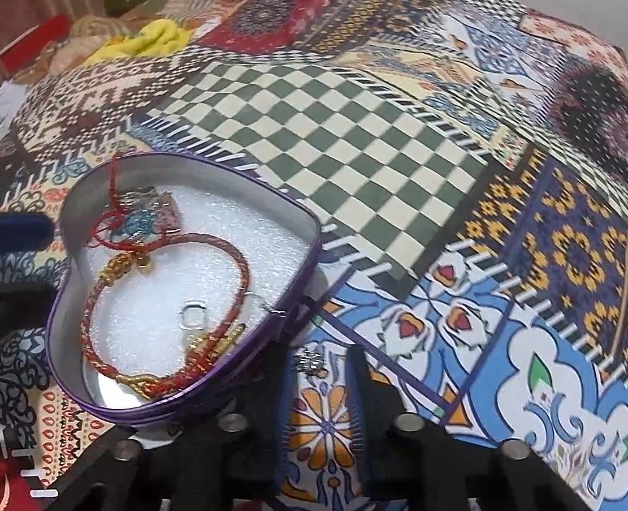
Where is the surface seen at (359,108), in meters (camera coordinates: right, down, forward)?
(0.028, -0.089, 0.198)

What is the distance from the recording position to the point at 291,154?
0.180 meters

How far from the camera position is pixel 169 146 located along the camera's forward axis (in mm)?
187

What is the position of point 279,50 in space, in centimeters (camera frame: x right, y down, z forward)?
(-4.8, -28.8, 42.9)

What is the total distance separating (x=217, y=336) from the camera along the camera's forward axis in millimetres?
102

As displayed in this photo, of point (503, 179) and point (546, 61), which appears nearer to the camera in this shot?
point (503, 179)

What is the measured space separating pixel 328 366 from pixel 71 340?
0.303ft

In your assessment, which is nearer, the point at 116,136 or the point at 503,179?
the point at 503,179

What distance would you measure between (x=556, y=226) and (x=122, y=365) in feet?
0.721

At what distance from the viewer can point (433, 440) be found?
6.9 cm

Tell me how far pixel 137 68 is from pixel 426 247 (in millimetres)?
267

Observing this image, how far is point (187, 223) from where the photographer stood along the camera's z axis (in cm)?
12.3

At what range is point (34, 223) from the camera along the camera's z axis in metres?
0.115

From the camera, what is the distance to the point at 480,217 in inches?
6.52

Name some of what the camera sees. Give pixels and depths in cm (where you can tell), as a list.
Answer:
- red-and-gold braided bracelet [167,304]
- patchwork bedspread [358,134]: 18.9 cm
- small silver charm [309,360]: 12.8 cm

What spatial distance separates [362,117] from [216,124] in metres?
0.086

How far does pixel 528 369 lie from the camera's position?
126 millimetres

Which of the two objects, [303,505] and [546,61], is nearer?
[303,505]
